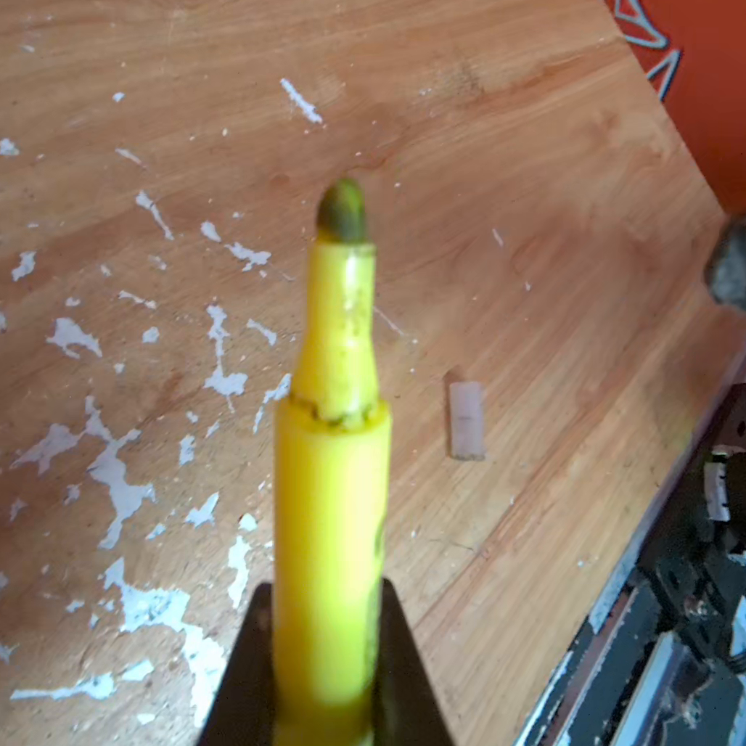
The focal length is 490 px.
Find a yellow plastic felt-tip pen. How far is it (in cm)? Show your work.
Position in the image: (332, 414)
Endpoints: (275, 479), (386, 482)
Span in pixels = sqrt((386 - 275)**2 + (482 - 479)**2) = 111 px
Physical span ~ 1.4 cm
Depth = focal length * physical span / span in pixels = 490 * 1.4 / 111 = 6.2 cm
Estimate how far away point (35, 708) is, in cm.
15.0
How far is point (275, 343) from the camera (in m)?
0.22
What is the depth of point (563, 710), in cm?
24.1
